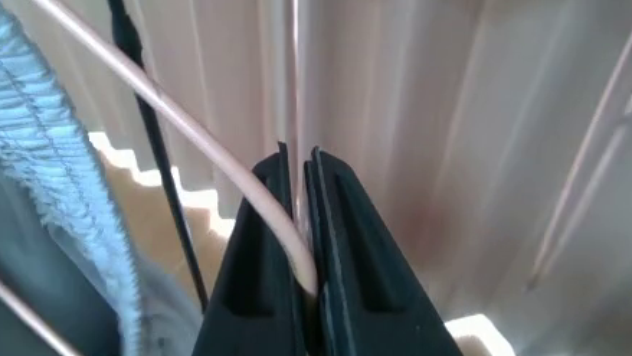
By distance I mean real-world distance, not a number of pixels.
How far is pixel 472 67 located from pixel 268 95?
37.6 centimetres

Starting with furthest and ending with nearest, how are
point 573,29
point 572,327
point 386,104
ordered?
point 572,327 → point 386,104 → point 573,29

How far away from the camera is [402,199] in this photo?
94.4cm

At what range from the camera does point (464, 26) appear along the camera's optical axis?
0.65 meters

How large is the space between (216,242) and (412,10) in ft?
2.69

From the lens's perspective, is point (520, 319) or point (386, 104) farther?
point (520, 319)

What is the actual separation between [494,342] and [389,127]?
0.60 meters

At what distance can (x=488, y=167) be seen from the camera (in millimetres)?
830

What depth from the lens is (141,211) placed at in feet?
4.37

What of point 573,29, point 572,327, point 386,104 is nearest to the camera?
point 573,29

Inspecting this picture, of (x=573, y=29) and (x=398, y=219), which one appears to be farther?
(x=398, y=219)

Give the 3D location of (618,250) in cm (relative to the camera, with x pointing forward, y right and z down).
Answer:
(84.6, 51.3, 12.3)

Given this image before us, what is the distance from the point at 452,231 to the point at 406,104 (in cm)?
32.9

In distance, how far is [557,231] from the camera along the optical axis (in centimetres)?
86.7

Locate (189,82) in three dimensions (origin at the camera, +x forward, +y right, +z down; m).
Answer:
(0.958, -0.264, -0.199)

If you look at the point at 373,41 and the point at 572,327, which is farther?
the point at 572,327

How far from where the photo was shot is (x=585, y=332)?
3.364ft

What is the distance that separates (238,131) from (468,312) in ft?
2.26

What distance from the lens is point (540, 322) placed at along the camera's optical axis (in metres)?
1.07

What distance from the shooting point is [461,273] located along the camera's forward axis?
3.459 feet

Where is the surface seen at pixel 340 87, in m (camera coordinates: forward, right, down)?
(0.804, 0.040, -0.153)

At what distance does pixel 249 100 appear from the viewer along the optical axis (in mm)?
913

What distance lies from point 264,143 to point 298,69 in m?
0.23
